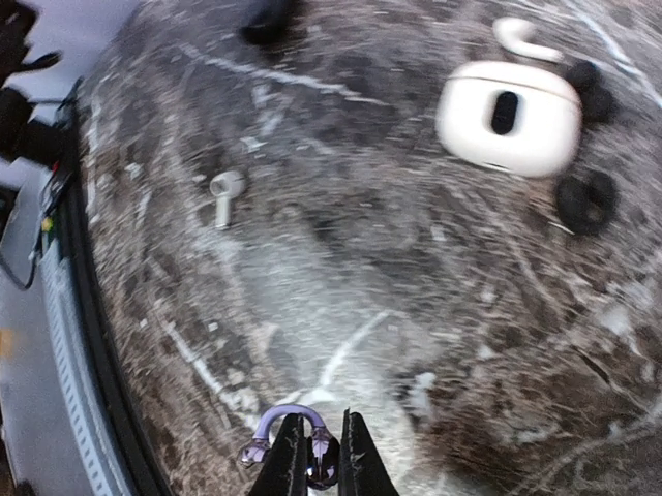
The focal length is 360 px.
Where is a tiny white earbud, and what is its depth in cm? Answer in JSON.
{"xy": [229, 185], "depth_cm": 18.1}
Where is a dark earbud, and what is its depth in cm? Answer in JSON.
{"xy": [587, 202], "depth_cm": 10.0}
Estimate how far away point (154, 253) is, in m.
0.225
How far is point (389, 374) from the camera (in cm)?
13.2
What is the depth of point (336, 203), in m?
0.161
